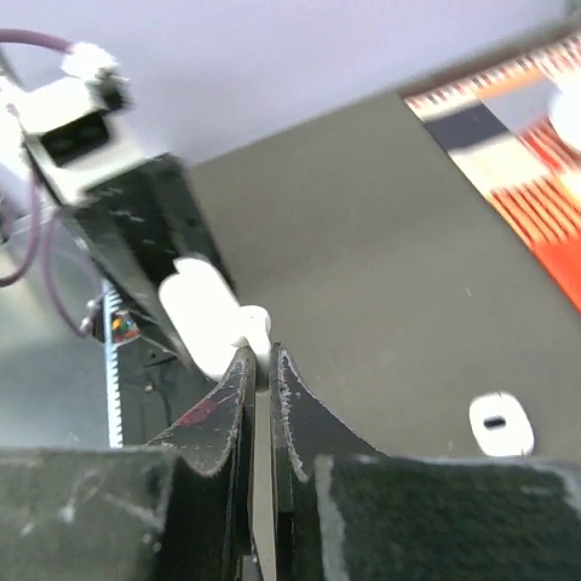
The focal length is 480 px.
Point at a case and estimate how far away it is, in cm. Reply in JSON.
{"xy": [196, 318], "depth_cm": 26.3}
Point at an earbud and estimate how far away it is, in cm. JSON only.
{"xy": [256, 322], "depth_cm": 25.7}
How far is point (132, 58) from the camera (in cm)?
67.8
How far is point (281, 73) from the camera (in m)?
0.746
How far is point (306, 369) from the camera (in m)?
0.501
